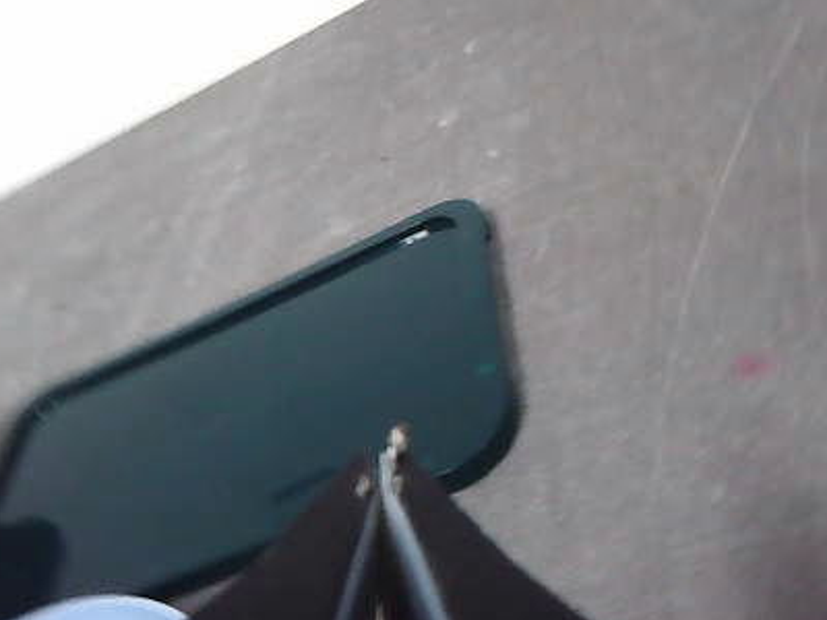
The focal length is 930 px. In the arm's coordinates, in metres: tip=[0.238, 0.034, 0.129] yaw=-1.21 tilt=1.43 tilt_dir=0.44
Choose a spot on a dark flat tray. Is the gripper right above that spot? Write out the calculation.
Dark flat tray: pixel (263, 410)
Where the gripper would land: below the picture
Gap right in the picture ≈ -0.108 m
Gap up in the picture ≈ 0.201 m
Picture right, in the arm's axes = (cos(yaw), sin(yaw)) = (cos(-1.21), sin(-1.21)) = (0.353, -0.936)
Picture up, in the arm's axes = (-sin(yaw), cos(yaw)) = (0.936, 0.353)
Move = gap right × picture right + gap up × picture up = -0.108 × (0.353, -0.936) + 0.201 × (0.936, 0.353) = (0.150, 0.172) m
Goal = tip + move = (0.238, 0.034) + (0.150, 0.172) = (0.388, 0.206) m
Distance to move = √(0.150² + 0.172²) = 0.228 m
Lined up (within 0.02 m)? 0.228 ≥ 0.02, so no
